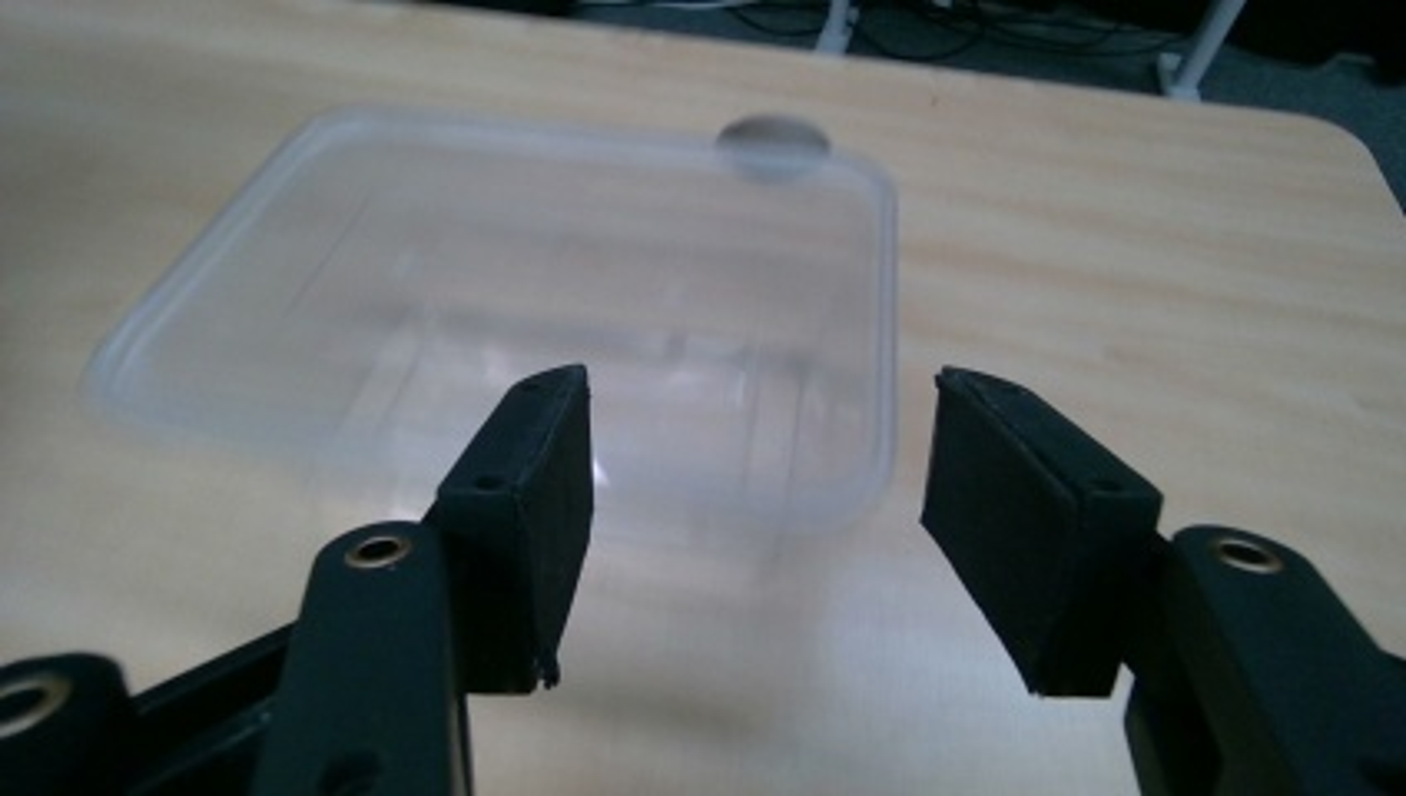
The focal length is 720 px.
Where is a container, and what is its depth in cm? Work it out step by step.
Location: (499, 306)
Edge pixels: (158, 286), (895, 351)
Size in the image = √((895 - 158)² + (351 - 286)²) = 740 px
Physical size ≈ 26.1 cm
Depth = focal length · physical size / size in the image = 720 · 26.1 / 740 = 25.4 cm
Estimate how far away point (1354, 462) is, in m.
0.213
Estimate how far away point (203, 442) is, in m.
0.216
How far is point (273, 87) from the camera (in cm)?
33.8
